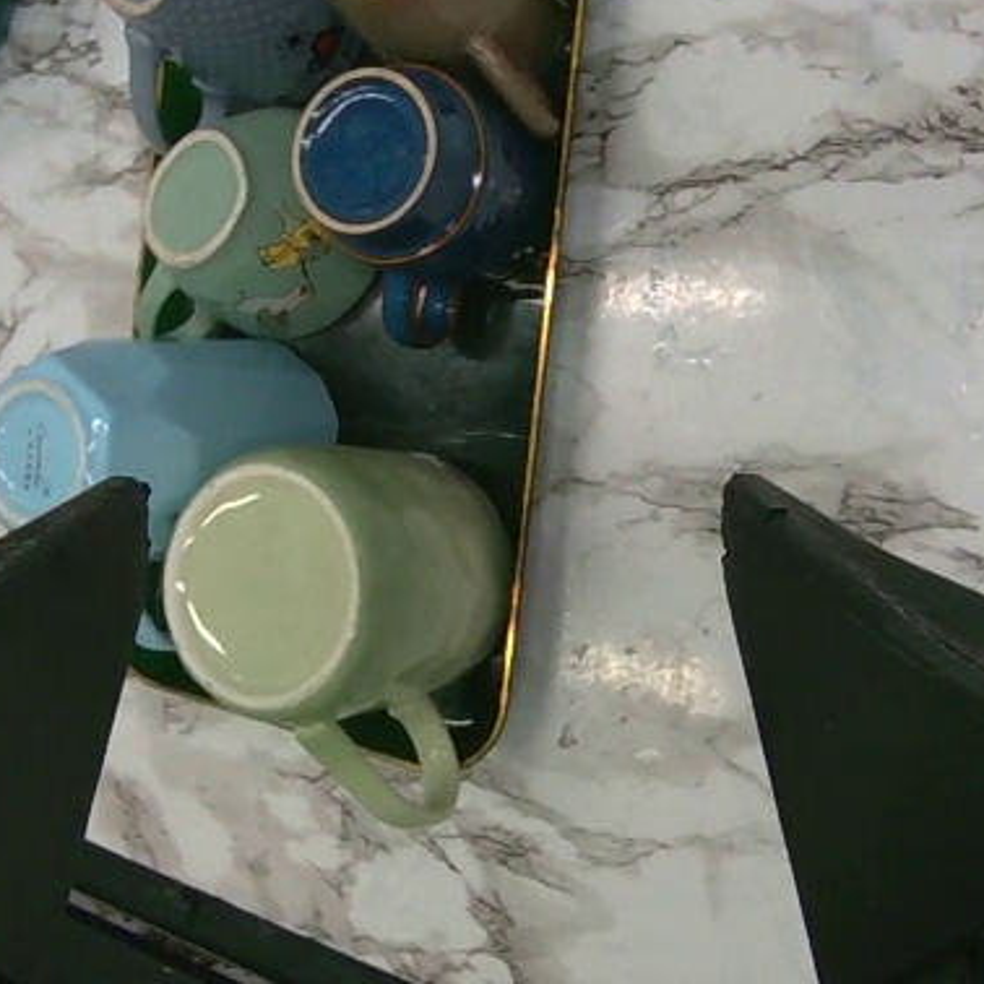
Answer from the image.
A stop to keep the mint mug at (232, 235) from being shoved away by the gripper should go on which side of the mint mug at (232, 235), right or left, in the camera's view?
=> Left
For a viewer looking at a mirror reflection of this photo, which item sits on the right-hand side, the dark blue mug at (417, 170) or the mint mug at (232, 235)?
=> The mint mug
